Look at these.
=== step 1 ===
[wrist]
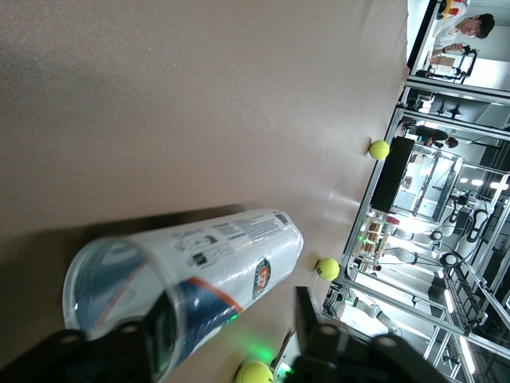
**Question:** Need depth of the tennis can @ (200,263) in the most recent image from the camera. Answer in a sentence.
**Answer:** The depth of the tennis can @ (200,263) in the most recent image is 17.4cm.

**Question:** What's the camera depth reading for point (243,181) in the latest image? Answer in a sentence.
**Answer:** Measured from the camera, point (243,181) in the latest image is 30.7cm away.

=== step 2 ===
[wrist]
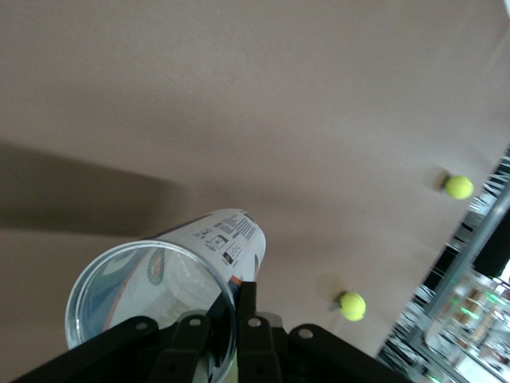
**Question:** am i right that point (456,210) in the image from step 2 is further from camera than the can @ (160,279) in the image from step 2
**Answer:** yes

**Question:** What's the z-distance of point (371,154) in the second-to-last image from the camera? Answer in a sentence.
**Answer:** Judging by eye, point (371,154) in the second-to-last image is 109.4cm from the camera.

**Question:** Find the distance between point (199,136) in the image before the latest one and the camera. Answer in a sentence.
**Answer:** Seen from the camera, point (199,136) in the image before the latest one lies at a depth of 22.2cm.

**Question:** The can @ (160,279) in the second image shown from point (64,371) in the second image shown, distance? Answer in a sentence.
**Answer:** The vector from the can @ (160,279) in the second image shown to point (64,371) in the second image shown has a length of 12.5cm.

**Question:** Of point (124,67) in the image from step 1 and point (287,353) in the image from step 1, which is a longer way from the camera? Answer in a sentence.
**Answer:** Of point (124,67) in the image from step 1 and point (287,353) in the image from step 1, the one sitting further away is point (287,353) in the image from step 1.

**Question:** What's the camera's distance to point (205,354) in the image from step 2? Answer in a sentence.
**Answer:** The z-distance from the camera to point (205,354) in the image from step 2 is 9.7cm.

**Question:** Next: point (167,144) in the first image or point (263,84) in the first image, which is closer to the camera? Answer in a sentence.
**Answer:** Point (167,144) in the first image and point (263,84) in the first image differ in depth, and the closer of them is point (167,144) in the first image.

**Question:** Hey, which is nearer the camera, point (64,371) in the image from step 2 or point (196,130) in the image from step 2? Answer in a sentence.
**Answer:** Of point (64,371) in the image from step 2 and point (196,130) in the image from step 2, the lower depth value goes to point (64,371) in the image from step 2.

